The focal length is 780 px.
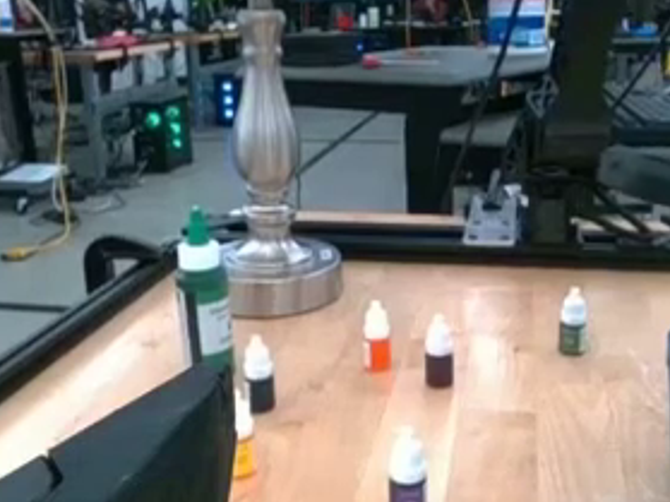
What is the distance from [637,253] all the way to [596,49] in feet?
0.664

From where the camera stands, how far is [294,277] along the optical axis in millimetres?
654

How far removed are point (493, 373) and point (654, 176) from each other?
0.213 metres

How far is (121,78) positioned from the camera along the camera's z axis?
5042mm

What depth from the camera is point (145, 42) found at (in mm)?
4389

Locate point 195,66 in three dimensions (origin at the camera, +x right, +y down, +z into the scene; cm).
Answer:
(-94.3, -126.1, 534.3)

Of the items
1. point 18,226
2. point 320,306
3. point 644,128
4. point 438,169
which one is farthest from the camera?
point 18,226

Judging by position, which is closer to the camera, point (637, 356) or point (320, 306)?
point (637, 356)

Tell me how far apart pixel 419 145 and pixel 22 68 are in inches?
139.59

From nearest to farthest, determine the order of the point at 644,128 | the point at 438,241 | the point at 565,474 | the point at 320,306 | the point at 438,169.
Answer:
the point at 565,474 < the point at 320,306 < the point at 438,241 < the point at 644,128 < the point at 438,169

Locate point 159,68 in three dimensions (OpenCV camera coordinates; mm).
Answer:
(-1197, -1253, 5392)

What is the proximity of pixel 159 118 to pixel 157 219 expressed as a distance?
1.273 m

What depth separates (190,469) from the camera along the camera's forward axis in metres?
0.087

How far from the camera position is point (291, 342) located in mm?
603

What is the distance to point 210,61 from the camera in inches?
219.62

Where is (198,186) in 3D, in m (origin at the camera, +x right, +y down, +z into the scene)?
(-0.758, -0.363, 4.393)

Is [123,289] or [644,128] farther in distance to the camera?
[644,128]

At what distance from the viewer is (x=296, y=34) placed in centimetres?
131.2

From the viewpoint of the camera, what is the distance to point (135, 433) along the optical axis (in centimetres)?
8.1

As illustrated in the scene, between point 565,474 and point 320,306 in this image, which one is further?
point 320,306

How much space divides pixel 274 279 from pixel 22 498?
0.584 metres

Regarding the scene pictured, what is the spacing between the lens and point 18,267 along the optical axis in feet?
10.992

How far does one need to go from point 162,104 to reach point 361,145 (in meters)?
1.251
